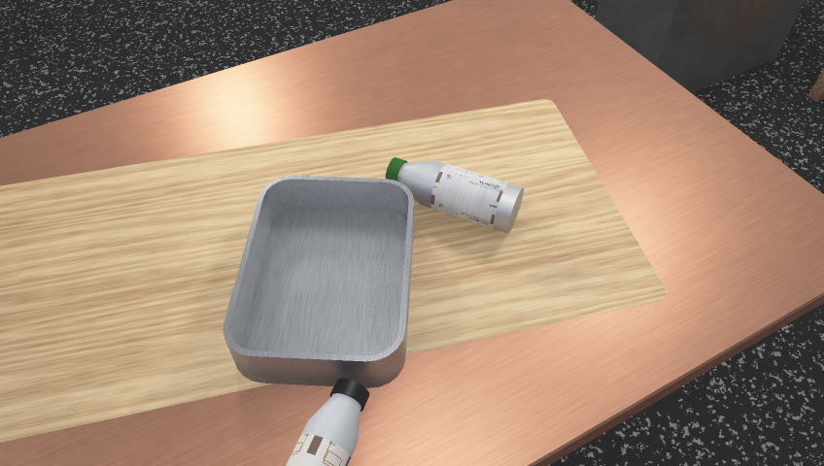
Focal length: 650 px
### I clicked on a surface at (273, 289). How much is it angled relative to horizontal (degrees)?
0

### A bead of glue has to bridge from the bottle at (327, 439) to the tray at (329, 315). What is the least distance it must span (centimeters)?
0.7

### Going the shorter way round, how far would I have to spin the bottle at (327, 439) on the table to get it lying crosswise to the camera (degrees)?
70

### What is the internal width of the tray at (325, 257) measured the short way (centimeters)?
14.3

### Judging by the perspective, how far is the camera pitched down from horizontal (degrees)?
50

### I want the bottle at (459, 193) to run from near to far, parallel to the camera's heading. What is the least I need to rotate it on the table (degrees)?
66

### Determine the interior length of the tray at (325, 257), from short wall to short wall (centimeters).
19.7

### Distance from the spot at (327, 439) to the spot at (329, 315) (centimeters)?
14.0

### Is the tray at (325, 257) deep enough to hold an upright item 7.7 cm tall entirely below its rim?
No.

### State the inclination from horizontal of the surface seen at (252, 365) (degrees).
90

